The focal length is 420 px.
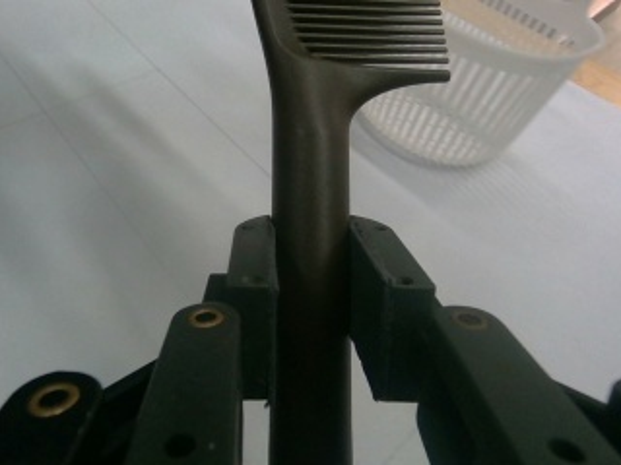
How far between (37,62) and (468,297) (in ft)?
1.154

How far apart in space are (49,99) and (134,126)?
6.9 cm

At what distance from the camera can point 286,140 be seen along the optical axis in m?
0.084

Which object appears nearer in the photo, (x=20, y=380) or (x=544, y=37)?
(x=20, y=380)

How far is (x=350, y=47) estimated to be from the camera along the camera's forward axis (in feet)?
0.289

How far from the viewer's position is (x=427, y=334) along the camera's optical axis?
7.3 cm

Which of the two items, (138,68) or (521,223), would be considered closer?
(521,223)

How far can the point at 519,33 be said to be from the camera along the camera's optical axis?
296mm

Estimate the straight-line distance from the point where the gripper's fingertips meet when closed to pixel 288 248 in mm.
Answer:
28

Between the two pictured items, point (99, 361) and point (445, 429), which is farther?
point (99, 361)

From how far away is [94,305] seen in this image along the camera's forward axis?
0.692 feet

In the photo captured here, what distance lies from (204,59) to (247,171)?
5.12 inches

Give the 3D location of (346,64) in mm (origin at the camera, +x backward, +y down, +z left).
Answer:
(-86, -34, -7)

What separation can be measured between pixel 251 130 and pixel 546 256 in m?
0.212

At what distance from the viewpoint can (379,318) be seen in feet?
0.251

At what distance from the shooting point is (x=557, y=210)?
1.001 ft

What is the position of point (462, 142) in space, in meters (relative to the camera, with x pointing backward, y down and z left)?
(-0.289, -0.060, -0.100)

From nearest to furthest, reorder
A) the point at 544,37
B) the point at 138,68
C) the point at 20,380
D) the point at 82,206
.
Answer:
1. the point at 20,380
2. the point at 82,206
3. the point at 544,37
4. the point at 138,68

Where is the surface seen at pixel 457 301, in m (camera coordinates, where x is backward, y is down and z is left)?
(-0.249, 0.039, -0.083)

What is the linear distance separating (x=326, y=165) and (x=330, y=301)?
0.092 ft

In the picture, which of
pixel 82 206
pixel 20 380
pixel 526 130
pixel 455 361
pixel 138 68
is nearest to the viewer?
pixel 455 361

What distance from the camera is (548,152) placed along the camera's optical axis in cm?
34.0

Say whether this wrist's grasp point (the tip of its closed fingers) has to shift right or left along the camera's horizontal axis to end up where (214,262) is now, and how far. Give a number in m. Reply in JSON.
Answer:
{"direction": "left", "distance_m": 0.053}

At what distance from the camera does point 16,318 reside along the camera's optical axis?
199 mm

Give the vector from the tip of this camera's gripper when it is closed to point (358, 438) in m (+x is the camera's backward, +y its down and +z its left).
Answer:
(-0.086, 0.090, -0.024)

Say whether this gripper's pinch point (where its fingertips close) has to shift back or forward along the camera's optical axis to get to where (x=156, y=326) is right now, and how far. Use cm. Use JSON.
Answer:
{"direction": "forward", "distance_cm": 9.8}

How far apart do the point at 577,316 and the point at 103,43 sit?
39.3cm
